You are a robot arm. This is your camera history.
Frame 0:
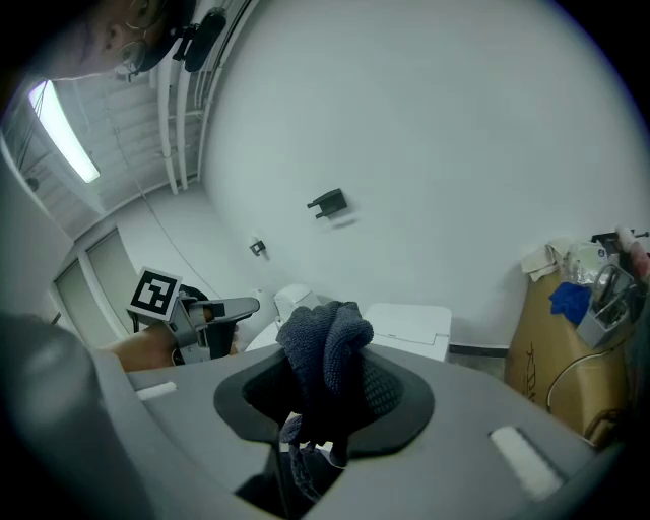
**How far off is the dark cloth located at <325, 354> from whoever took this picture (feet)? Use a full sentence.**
In this image, the depth of the dark cloth located at <325, 354> is roughly 0.3 ft.

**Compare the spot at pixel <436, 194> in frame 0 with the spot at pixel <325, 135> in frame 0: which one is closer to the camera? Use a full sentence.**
The spot at pixel <436, 194> in frame 0 and the spot at pixel <325, 135> in frame 0 differ in depth, and the closer of them is the spot at pixel <436, 194> in frame 0.

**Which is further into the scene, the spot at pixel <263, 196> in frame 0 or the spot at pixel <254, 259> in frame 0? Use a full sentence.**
Ranking the spot at pixel <263, 196> in frame 0 and the spot at pixel <254, 259> in frame 0 by depth, the farther comes out as the spot at pixel <254, 259> in frame 0.

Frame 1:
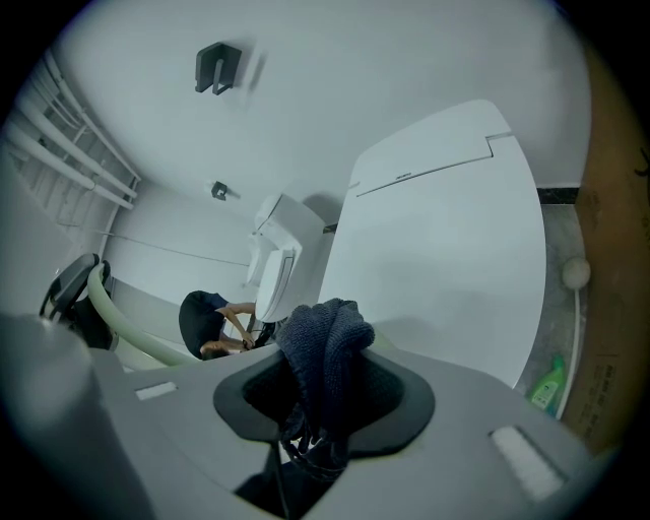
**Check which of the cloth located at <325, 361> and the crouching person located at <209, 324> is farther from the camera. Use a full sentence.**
Of the cloth located at <325, 361> and the crouching person located at <209, 324>, the one sitting further away is the crouching person.

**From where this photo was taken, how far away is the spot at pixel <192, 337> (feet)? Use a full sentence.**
The estimated depth of the spot at pixel <192, 337> from the camera is 3.4 ft.

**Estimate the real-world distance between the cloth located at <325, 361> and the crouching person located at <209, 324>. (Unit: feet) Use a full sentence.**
The 3D distance between the cloth located at <325, 361> and the crouching person located at <209, 324> comes to 5.1 ft.

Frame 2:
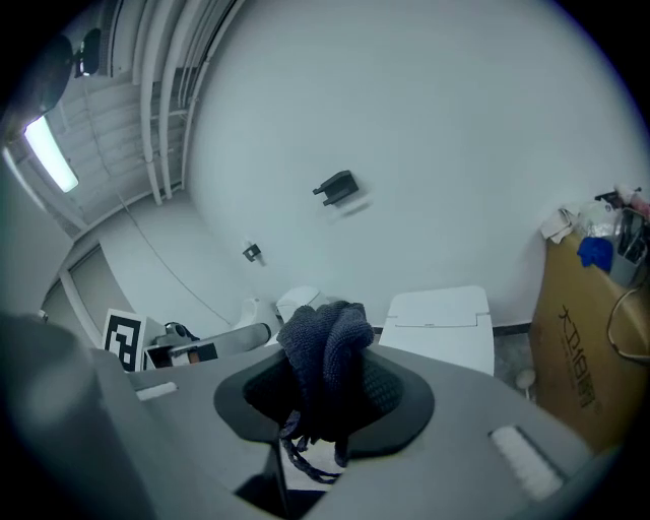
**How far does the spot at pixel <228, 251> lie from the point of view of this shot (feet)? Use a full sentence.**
From where the picture was taken, the spot at pixel <228, 251> is about 6.4 ft away.

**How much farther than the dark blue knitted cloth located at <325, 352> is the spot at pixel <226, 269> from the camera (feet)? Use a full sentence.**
From the camera, the spot at pixel <226, 269> is more distant than the dark blue knitted cloth located at <325, 352> by 6.9 ft.

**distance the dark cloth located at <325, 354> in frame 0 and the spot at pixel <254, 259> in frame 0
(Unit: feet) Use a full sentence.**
The segment joining the dark cloth located at <325, 354> in frame 0 and the spot at pixel <254, 259> in frame 0 has a length of 7.1 ft.

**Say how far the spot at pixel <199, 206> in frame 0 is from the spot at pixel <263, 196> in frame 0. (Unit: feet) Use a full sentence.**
The distance of the spot at pixel <199, 206> in frame 0 from the spot at pixel <263, 196> in frame 0 is about 6.1 ft.

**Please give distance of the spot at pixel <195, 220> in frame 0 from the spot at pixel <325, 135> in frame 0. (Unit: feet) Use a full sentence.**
The distance of the spot at pixel <195, 220> in frame 0 from the spot at pixel <325, 135> in frame 0 is about 8.3 ft.

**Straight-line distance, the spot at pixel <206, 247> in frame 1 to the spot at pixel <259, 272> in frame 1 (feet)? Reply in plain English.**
Straight-line distance, the spot at pixel <206, 247> in frame 1 to the spot at pixel <259, 272> in frame 1: 3.9 ft.

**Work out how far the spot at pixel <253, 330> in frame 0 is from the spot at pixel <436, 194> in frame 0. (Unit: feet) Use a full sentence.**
The 3D distance between the spot at pixel <253, 330> in frame 0 and the spot at pixel <436, 194> in frame 0 comes to 6.6 ft.

